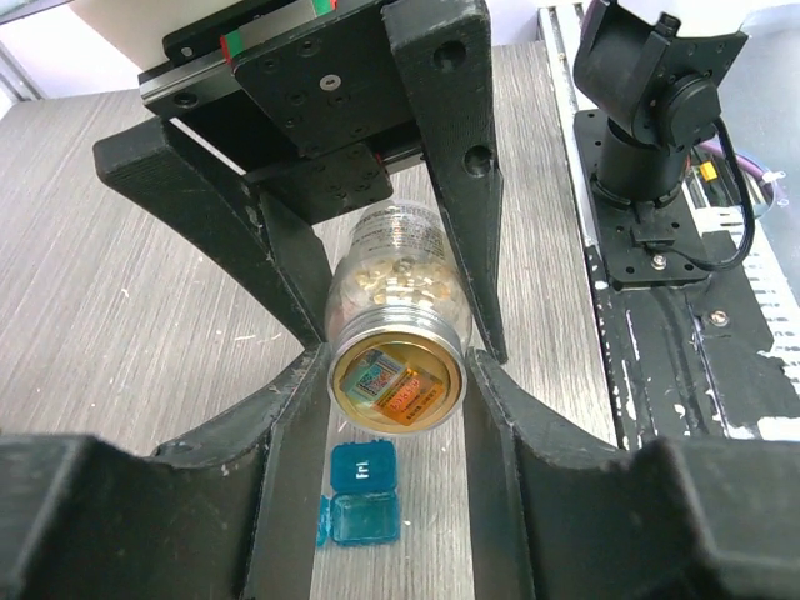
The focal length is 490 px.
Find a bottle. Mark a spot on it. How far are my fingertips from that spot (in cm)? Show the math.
Where the fingertips would meet: pixel (393, 357), depth ≈ 14.9 cm
Bottle: pixel (398, 318), depth ≈ 13.6 cm
Forward = object depth - fingertip depth = 13.6 - 14.9 = -1.3 cm
Right of the fingertips ≈ 0.2 cm
Down from the fingertips ≈ -1.3 cm
Straight-line distance = √(forward² + right² + down²) = √((-1.3)² + 0.2² + (-1.3)²) = 1.8 cm
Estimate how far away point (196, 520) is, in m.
0.039
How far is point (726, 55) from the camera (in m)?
0.279
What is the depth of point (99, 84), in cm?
67.8
